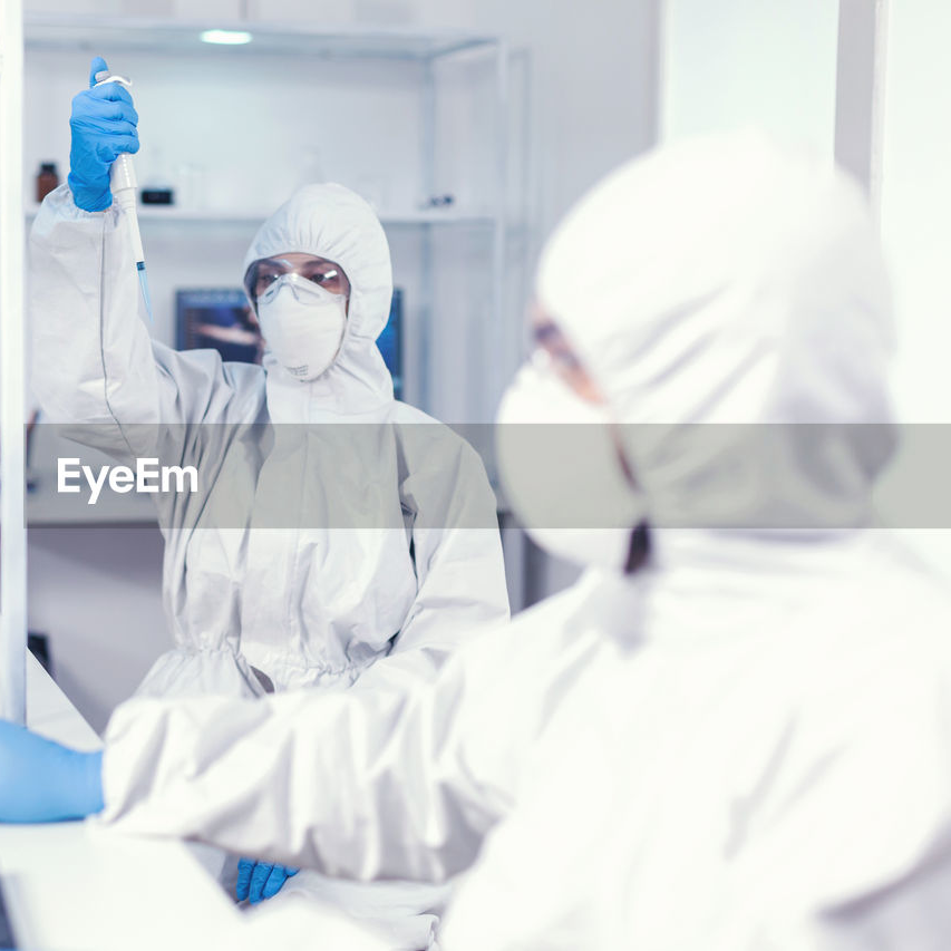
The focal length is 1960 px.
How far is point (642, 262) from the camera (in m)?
1.316
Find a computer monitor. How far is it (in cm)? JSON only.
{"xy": [243, 339], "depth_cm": 348.1}
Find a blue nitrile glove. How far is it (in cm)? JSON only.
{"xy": [3, 774], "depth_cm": 152.1}
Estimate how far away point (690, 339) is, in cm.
130.5
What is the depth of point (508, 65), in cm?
365.8
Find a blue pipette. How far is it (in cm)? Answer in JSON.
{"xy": [128, 193], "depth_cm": 198.6}
